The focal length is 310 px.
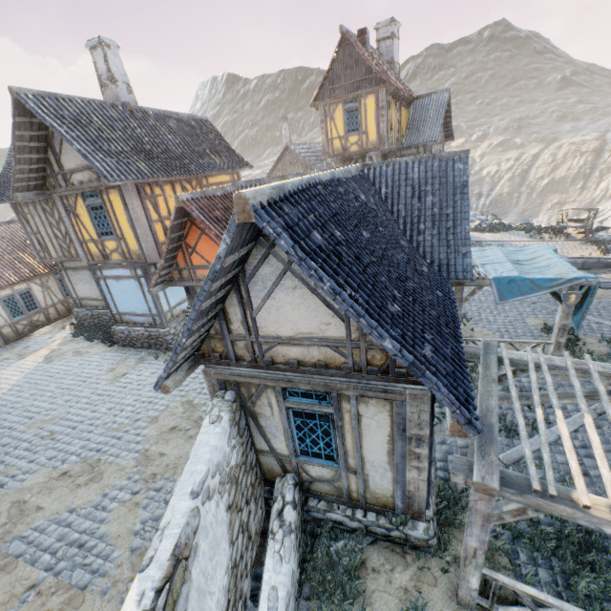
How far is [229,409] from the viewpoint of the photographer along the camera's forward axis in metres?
5.30

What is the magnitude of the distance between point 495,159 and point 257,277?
79605mm

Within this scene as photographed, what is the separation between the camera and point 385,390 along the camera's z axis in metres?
4.64

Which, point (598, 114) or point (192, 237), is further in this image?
point (598, 114)

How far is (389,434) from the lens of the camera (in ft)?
16.4

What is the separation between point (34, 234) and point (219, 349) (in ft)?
50.9

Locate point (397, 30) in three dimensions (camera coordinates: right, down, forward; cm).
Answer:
(639, -1912, 2120)

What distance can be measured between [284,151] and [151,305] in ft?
77.2

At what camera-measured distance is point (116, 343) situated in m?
14.6

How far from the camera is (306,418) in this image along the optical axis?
5461 millimetres

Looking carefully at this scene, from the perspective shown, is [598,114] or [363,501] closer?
[363,501]

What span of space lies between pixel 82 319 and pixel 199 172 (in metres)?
11.0

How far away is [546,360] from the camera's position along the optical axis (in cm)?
538

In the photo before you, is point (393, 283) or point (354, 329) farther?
point (393, 283)

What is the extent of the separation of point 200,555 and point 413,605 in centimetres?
346

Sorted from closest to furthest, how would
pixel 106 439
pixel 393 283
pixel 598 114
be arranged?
pixel 393 283 → pixel 106 439 → pixel 598 114

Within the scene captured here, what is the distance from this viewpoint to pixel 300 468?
6145 millimetres

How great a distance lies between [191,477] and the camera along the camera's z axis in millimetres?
4223

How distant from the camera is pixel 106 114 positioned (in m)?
11.8

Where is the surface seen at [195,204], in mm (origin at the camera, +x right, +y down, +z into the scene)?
(-3279, -2996, 9086)

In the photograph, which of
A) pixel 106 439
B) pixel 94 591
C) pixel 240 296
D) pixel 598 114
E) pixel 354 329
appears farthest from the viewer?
pixel 598 114

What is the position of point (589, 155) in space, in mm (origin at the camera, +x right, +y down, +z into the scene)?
(49825, -26378, 53594)

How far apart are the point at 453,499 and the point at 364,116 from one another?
18.7 meters
